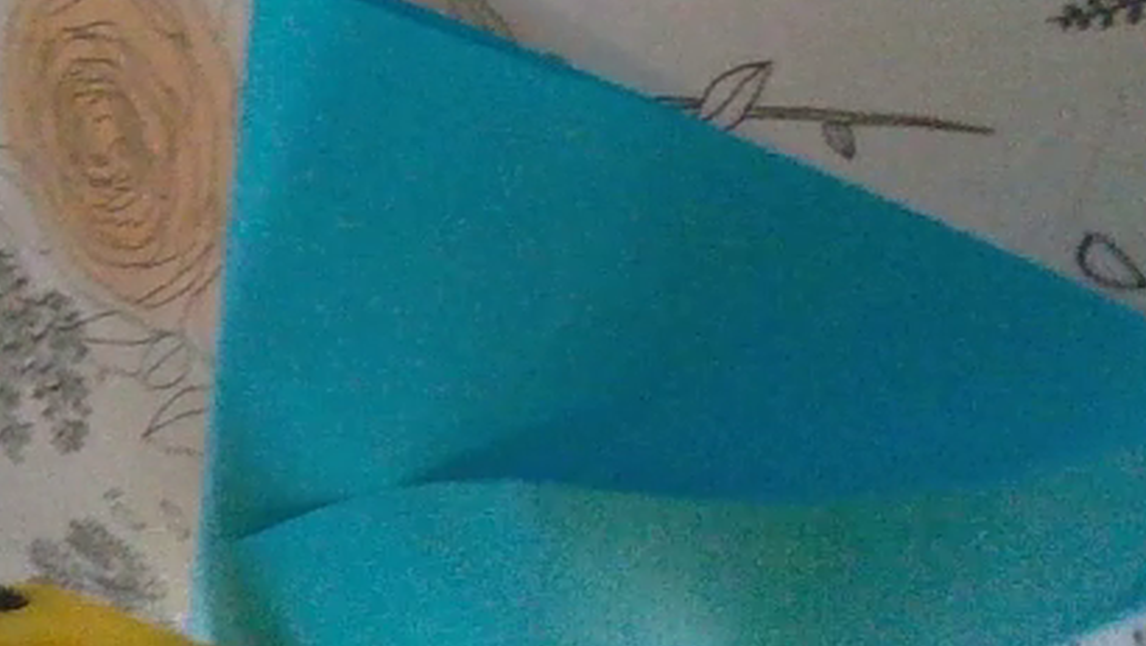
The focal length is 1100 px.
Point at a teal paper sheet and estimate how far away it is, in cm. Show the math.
Position in the image: (624, 423)
Edges: (224, 314), (1126, 613)
Apparent size = sqrt((1126 - 224)**2 + (613 - 314)**2) = 950 px
True size ~ 7.9 cm
Depth = focal length * true size / apparent size = 1100 * 7.9 / 950 = 9.1 cm
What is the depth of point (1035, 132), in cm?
6.5
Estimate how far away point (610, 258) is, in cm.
8.1
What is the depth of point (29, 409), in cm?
14.7
